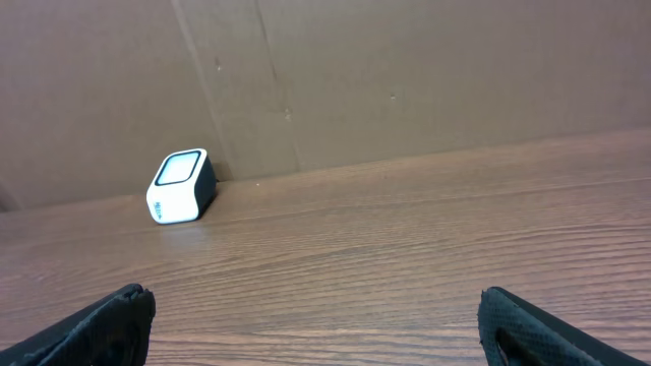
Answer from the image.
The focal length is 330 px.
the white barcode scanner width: 4.7 inches
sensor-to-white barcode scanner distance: 21.4 inches
